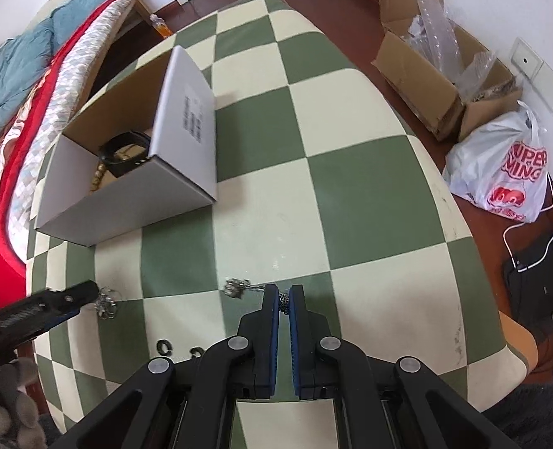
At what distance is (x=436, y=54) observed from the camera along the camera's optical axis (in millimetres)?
509

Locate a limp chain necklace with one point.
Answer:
[239,287]

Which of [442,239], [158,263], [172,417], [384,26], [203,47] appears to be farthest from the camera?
[384,26]

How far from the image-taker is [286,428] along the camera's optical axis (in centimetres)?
13.1

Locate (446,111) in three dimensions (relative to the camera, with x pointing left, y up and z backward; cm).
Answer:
(-38.6, 25.9, -45.1)

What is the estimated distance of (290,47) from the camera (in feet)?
0.730

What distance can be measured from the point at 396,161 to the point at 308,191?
0.065m

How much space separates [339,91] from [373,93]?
0.029 meters

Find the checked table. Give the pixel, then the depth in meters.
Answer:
(369, 202), 0.158 meters

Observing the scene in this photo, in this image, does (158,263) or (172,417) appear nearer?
(172,417)

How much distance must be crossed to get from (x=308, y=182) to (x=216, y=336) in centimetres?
12.4

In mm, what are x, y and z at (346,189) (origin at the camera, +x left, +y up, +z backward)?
(-46, 23, -165)

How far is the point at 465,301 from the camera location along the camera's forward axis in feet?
0.399

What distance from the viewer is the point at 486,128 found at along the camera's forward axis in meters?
0.411

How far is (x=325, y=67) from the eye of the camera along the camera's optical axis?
0.659 ft

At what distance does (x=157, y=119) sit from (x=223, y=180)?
0.245ft

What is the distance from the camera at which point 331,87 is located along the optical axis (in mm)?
192

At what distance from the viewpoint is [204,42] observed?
0.908 feet
